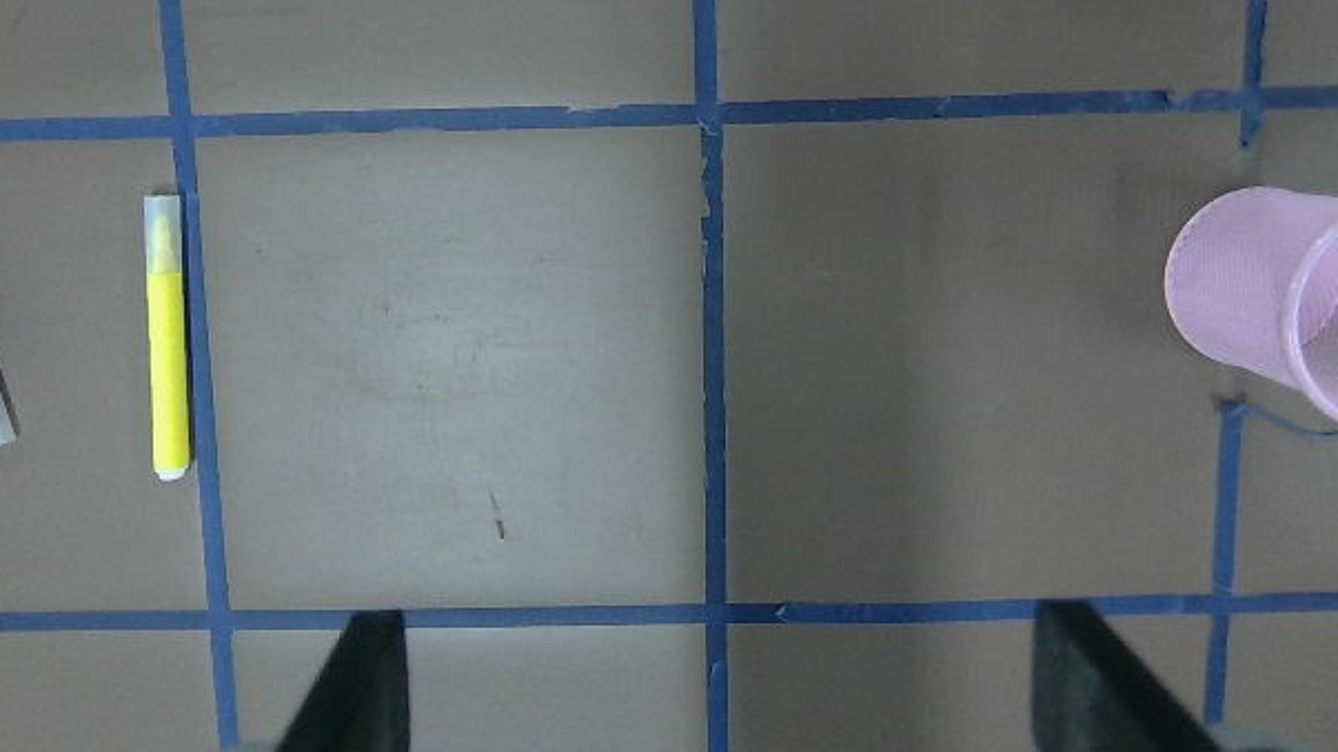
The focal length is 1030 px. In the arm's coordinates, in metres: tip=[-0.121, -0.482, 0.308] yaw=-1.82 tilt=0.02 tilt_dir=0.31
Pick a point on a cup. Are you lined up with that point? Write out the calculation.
Cup: pixel (1259, 300)
Where the gripper would land: (674, 317)
Offset right in the picture ≈ 0.222 m
Offset up in the picture ≈ 0.016 m
Picture right, in the arm's axes = (cos(yaw), sin(yaw)) = (cos(-1.82), sin(-1.82)) = (-0.247, -0.969)
Picture up, in the arm's axes = (-sin(yaw), cos(yaw)) = (0.969, -0.247)
Move = offset right × picture right + offset up × picture up = 0.222 × (-0.247, -0.969) + 0.016 × (0.969, -0.247) = (-0.039, -0.219) m
Target = tip + move = (-0.121, -0.482) + (-0.039, -0.219) = (-0.160, -0.701) m
Length of the move = √((-0.039)² + (-0.219)²) = 0.222 m
Lined up (within 0.02 m)? 0.222 ≥ 0.02, so no
